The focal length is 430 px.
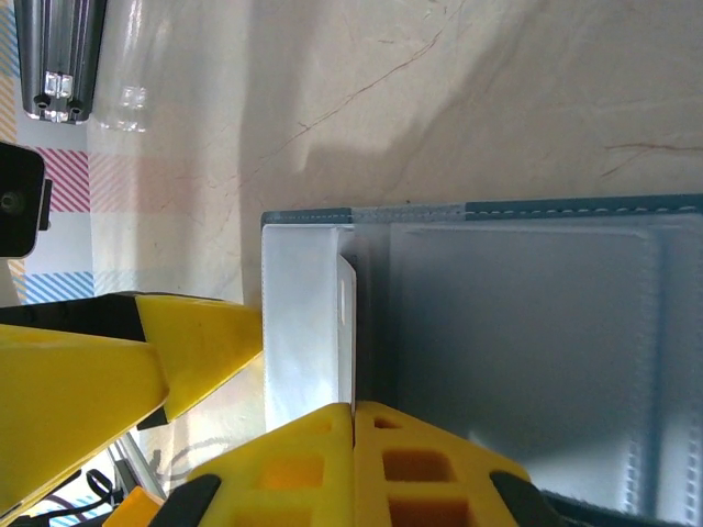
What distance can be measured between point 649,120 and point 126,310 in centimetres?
19.2

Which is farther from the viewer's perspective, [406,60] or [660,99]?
[406,60]

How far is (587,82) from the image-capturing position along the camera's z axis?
0.267ft

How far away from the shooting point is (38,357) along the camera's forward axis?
9.1 centimetres

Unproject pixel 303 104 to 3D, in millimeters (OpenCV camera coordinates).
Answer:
(-16, -59, 158)

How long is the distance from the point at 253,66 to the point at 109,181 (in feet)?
1.12

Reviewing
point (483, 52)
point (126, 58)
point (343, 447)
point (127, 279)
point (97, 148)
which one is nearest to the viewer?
point (343, 447)

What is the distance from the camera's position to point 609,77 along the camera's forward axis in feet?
0.26

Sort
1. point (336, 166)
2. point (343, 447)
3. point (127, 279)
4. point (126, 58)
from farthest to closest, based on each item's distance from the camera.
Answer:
point (127, 279)
point (126, 58)
point (336, 166)
point (343, 447)

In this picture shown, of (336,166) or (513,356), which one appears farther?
(336,166)

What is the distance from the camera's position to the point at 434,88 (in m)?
0.11

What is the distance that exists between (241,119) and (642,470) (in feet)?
0.63

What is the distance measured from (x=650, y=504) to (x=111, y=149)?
1.636ft

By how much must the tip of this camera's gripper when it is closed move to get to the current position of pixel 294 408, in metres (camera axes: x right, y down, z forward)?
(-0.020, 0.016, 0.061)

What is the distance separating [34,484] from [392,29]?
13.9 centimetres

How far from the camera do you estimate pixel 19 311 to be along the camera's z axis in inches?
6.15

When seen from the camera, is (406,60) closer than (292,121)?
Yes

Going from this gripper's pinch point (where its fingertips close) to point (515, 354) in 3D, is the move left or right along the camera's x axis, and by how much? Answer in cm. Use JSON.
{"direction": "right", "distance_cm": 3.4}

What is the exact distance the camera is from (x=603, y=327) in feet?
0.25

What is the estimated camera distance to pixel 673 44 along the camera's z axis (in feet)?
0.23

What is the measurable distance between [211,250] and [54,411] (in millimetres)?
151

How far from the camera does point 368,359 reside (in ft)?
0.41

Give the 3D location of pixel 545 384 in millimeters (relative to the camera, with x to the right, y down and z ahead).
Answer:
(39, 24, 85)

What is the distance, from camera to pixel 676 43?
70 mm

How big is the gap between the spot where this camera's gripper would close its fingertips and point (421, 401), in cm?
2.5

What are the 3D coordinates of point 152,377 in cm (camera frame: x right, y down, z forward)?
(-4.7, 2.7, 10.4)

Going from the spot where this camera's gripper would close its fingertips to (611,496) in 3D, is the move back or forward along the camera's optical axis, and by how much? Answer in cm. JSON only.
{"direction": "back", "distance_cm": 1.7}
